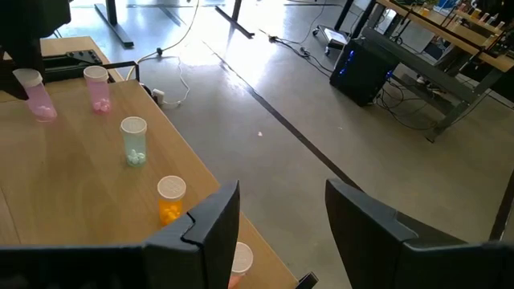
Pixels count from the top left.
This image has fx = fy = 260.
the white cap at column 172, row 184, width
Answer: 1.0 inches.
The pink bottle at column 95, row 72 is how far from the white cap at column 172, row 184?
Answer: 7.8 inches.
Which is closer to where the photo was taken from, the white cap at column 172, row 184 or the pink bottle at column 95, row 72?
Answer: The white cap.
